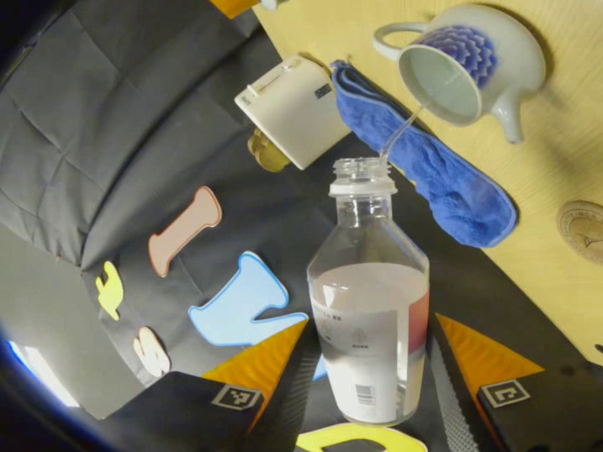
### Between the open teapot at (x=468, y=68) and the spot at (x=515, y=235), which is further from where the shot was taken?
The spot at (x=515, y=235).

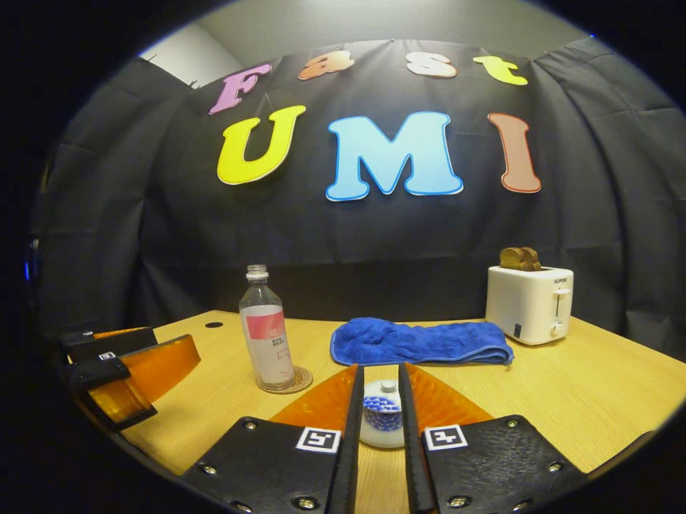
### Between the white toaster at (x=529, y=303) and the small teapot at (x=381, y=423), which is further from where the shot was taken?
The white toaster.

